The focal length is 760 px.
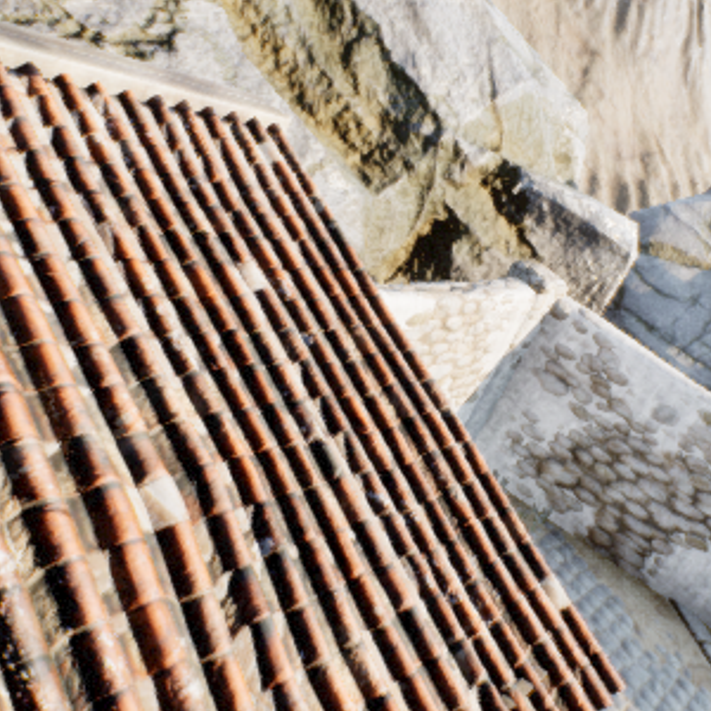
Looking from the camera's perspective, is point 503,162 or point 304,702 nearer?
point 304,702

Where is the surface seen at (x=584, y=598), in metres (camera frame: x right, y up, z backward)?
(3.12, -3.23, -10.03)

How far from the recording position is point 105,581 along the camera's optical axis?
2757 millimetres

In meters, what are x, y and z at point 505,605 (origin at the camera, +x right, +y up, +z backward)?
(0.79, -1.26, -3.87)

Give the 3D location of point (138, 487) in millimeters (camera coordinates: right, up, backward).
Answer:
(-789, -484, -3070)

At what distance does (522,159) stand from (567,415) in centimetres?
516

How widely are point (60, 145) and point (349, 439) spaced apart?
202 cm

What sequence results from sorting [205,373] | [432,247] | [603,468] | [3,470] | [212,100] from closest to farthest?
1. [3,470]
2. [205,373]
3. [212,100]
4. [603,468]
5. [432,247]

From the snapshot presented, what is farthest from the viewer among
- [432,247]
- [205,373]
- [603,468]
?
[432,247]

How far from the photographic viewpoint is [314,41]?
37.2 feet

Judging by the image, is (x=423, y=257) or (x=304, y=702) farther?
(x=423, y=257)

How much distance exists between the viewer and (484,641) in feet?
11.8

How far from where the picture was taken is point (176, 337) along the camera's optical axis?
140 inches

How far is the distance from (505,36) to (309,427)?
11.9 meters

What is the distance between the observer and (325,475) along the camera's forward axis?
3661 mm

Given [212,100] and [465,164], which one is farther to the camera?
[465,164]

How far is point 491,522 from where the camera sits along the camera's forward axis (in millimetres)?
4143

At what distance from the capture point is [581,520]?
11.2 metres

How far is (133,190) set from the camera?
4.09 metres

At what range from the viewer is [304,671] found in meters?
2.99

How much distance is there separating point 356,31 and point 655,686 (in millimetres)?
10014

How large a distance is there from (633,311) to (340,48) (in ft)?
21.2

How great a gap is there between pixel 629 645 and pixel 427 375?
683 cm
